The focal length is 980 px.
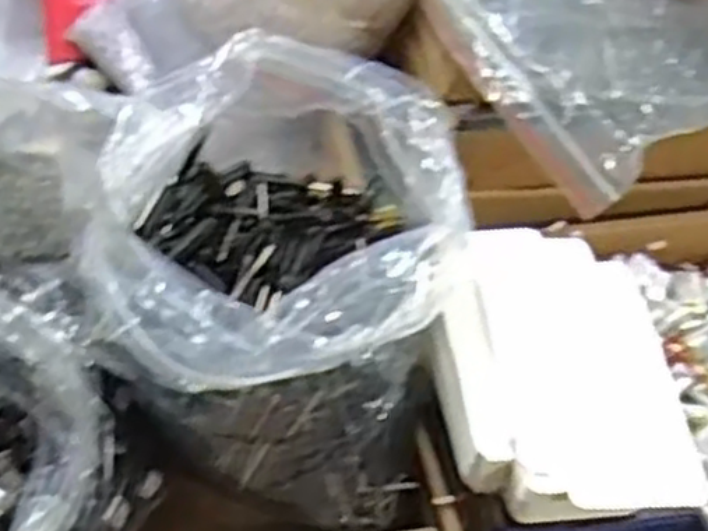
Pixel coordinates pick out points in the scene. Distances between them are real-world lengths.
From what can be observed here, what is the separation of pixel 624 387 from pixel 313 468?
17.2 cm

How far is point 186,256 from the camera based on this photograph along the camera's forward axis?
58.0 centimetres

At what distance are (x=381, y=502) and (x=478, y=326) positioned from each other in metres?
0.118

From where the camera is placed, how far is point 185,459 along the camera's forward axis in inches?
21.87

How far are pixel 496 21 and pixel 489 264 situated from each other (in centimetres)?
18.3

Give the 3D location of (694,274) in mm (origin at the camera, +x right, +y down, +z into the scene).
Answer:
(235, 6, 697)

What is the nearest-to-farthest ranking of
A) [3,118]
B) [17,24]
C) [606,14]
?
[606,14] < [3,118] < [17,24]

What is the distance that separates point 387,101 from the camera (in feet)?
1.772

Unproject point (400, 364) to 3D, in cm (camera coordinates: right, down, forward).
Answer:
(2.4, 5.3, 52.7)

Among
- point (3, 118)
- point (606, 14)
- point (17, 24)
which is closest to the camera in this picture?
point (606, 14)

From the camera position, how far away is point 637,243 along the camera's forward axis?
691 millimetres

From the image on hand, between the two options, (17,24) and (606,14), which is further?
(17,24)

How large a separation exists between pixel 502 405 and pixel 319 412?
96mm

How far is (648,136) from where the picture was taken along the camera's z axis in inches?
24.11

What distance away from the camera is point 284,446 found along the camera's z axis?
1.698ft

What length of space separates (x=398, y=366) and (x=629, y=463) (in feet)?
0.411

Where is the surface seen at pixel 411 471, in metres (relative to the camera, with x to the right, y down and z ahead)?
(0.033, 0.120, 0.574)

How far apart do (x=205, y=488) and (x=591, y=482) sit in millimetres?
230

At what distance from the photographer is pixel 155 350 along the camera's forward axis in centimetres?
45.7

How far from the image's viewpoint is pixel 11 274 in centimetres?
60.8

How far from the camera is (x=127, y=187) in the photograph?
0.508 meters
